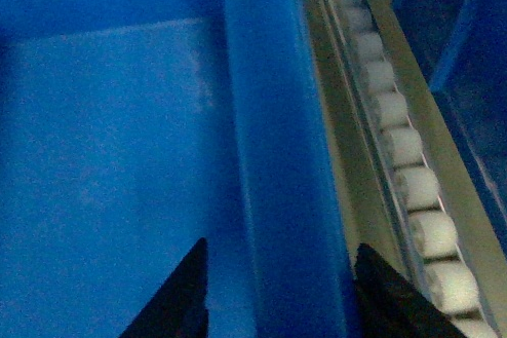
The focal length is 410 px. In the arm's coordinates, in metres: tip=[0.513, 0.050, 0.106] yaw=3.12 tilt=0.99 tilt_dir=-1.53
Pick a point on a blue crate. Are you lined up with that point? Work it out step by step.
Blue crate: pixel (111, 108)
Where the gripper would land, going straight down: (272, 246)
Offset right in the image ≈ -0.101 m
Offset up in the image ≈ 0.115 m
Image right, in the arm's axes = (cos(yaw), sin(yaw)) = (cos(3.12), sin(3.12)) = (-1.000, 0.022)
Image up, in the arm's axes = (-sin(yaw), cos(yaw)) = (-0.022, -1.000)
Move = offset right × image right + offset up × image up = -0.101 × (-1.000, 0.022) + 0.115 × (-0.022, -1.000) = (0.098, -0.117) m
Target = tip + move = (0.513, 0.050) + (0.098, -0.117) = (0.611, -0.067) m
Length of the move = √(0.098² + (-0.117)²) = 0.153 m
Lined up (within 0.02 m)? 0.153 ≥ 0.02, so no
